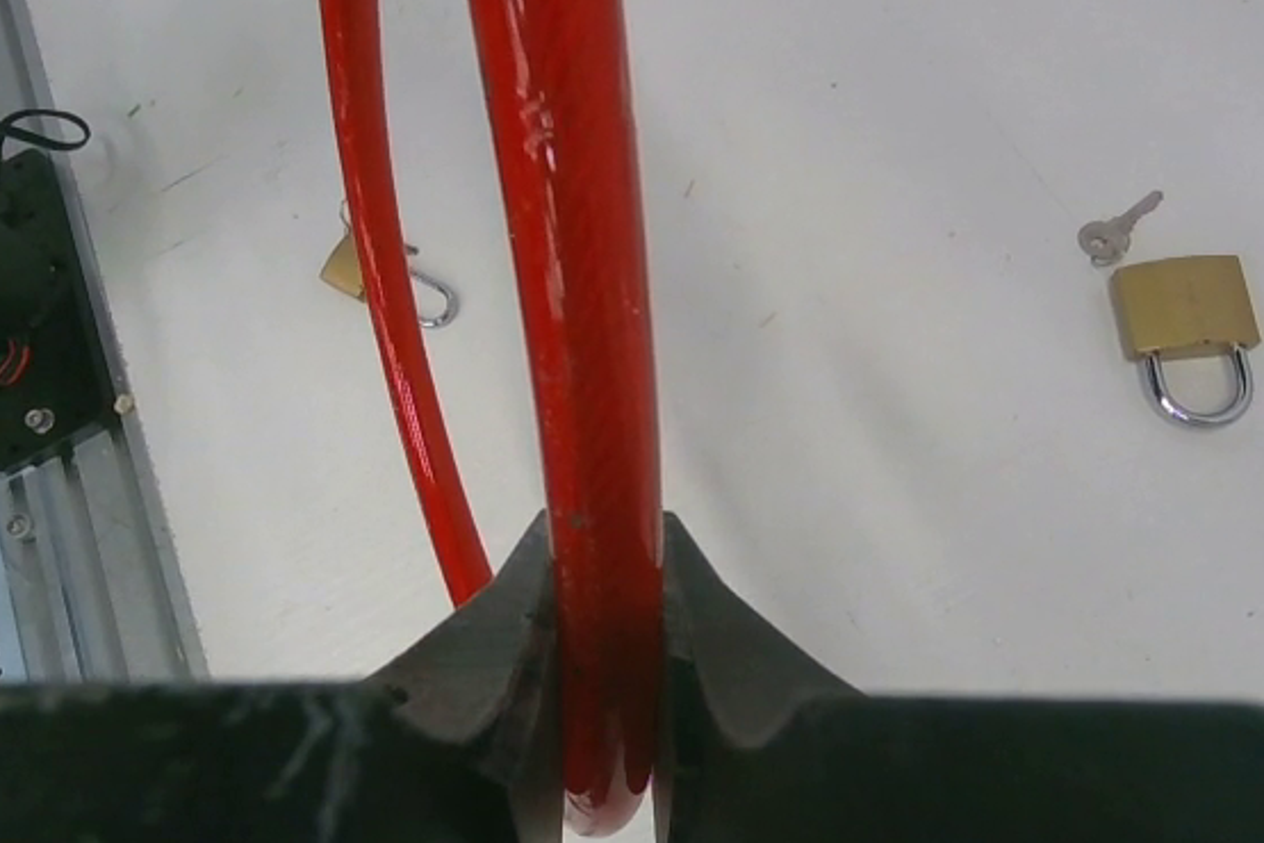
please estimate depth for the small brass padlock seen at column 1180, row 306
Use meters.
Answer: Looks like 0.358 m.
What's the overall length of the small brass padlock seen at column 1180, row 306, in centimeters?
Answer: 6.9 cm end to end.
